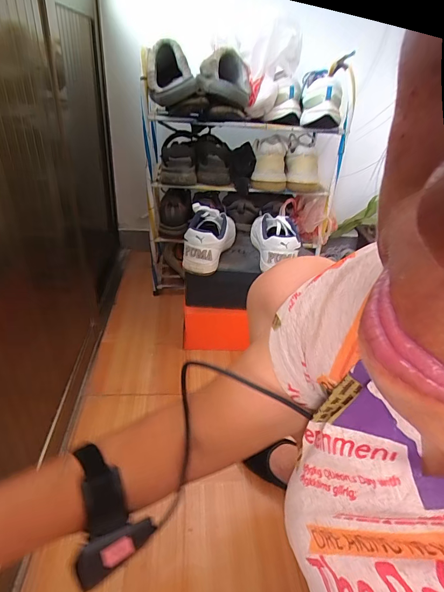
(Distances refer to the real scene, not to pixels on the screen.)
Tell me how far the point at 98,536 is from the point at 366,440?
243mm

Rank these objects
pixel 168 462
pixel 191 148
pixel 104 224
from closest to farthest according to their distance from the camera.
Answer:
pixel 168 462
pixel 191 148
pixel 104 224

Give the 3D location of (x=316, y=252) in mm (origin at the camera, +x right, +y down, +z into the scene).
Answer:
(300, -139, 1086)

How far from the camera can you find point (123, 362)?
34.03 inches

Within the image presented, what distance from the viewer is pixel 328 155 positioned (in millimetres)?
933

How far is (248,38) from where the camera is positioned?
824 millimetres

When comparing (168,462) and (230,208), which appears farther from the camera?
(230,208)

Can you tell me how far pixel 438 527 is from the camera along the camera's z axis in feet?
0.57

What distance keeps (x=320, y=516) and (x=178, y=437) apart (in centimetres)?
16.3

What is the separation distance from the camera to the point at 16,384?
986 mm

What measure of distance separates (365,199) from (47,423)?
131.3 cm

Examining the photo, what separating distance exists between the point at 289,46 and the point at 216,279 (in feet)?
1.93

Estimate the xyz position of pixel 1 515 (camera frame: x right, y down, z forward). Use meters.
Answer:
(-0.176, 0.175, 0.273)

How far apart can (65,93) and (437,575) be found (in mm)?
1179

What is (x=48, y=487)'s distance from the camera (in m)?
0.30

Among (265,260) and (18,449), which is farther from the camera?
(18,449)

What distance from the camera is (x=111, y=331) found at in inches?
37.47

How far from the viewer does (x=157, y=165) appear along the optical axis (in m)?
1.08

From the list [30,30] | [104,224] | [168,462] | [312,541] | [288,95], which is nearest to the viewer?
[312,541]

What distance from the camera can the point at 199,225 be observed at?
2.705 ft

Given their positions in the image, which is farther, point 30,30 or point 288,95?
point 288,95

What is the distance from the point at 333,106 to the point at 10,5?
26.18 inches

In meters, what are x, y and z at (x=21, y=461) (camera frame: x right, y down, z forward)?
(-0.587, 0.485, 1.002)
